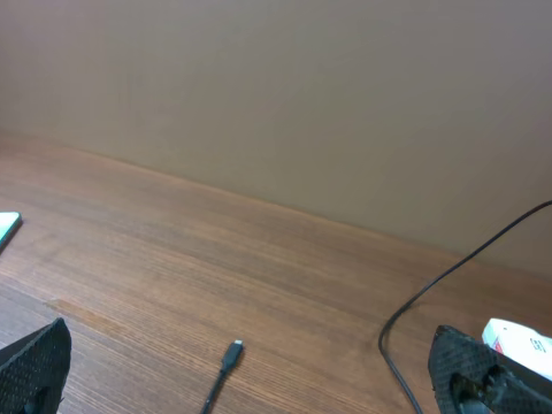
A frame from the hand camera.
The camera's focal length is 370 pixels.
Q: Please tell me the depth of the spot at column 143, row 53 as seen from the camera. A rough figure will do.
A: 64 centimetres
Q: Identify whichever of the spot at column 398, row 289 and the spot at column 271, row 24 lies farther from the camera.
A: The spot at column 271, row 24
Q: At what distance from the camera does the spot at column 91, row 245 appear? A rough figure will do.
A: 45 centimetres
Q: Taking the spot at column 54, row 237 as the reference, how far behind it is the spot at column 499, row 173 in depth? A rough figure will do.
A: 9 centimetres
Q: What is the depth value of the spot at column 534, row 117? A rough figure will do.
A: 51 centimetres
